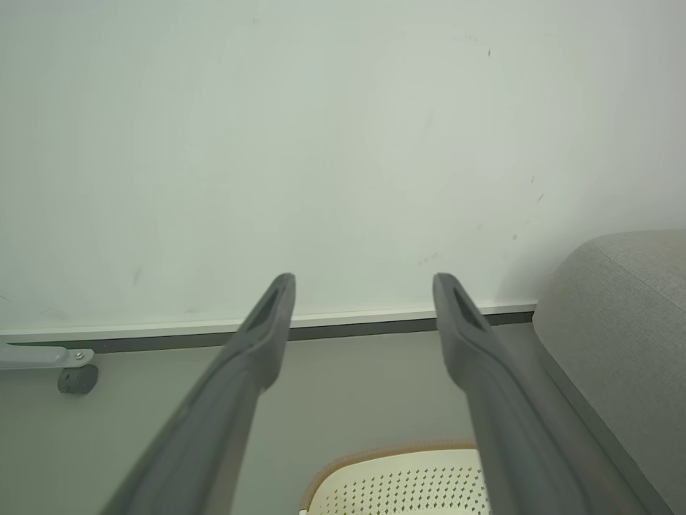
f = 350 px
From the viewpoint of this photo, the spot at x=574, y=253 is 59.9cm away.
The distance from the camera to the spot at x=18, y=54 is 47.3cm.
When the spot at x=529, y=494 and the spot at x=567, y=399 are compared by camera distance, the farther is the spot at x=567, y=399.
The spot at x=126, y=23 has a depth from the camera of 47.2cm.
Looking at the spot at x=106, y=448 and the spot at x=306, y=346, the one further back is the spot at x=306, y=346.
